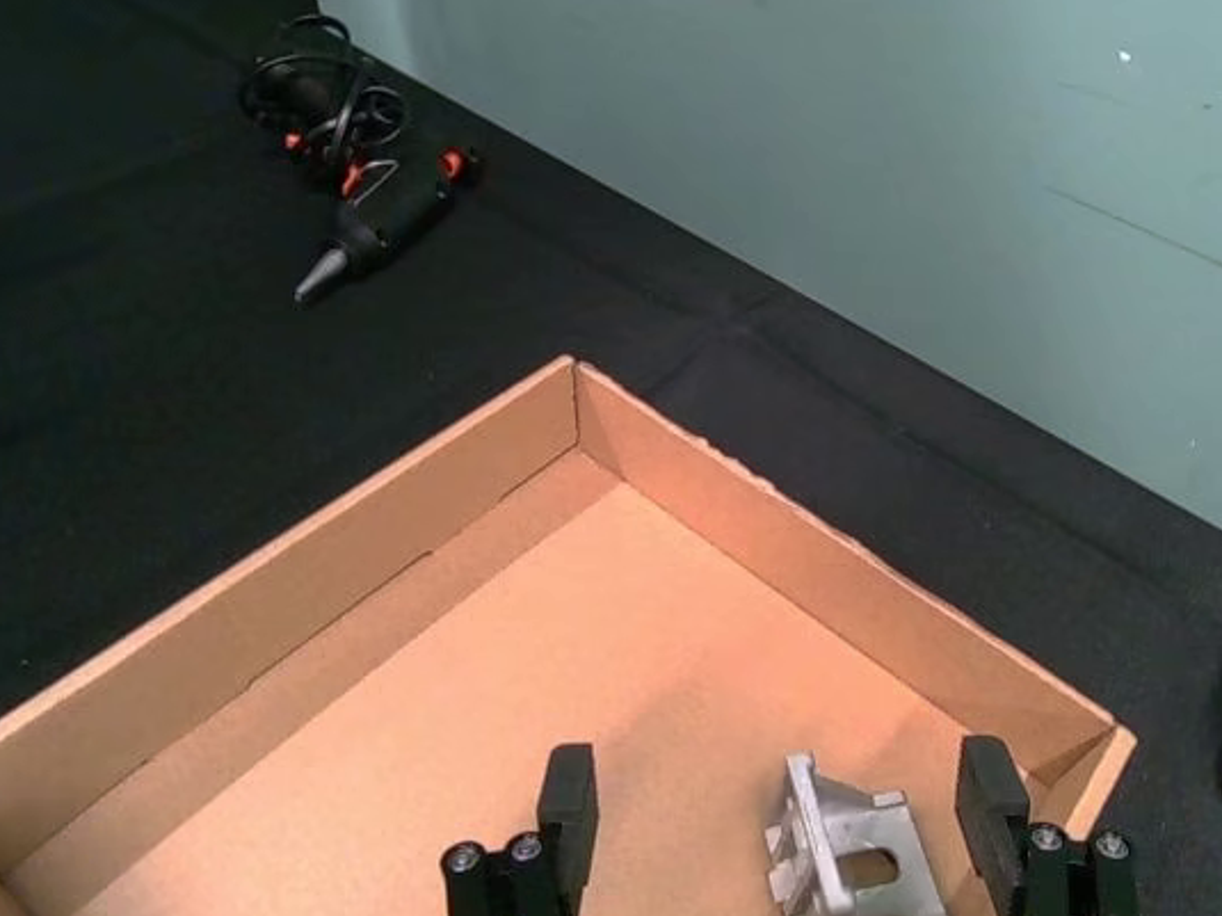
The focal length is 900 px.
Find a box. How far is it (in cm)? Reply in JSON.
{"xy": [224, 809], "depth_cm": 22.8}
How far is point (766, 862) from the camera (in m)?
0.232
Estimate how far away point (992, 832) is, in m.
0.142
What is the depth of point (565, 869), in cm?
13.7
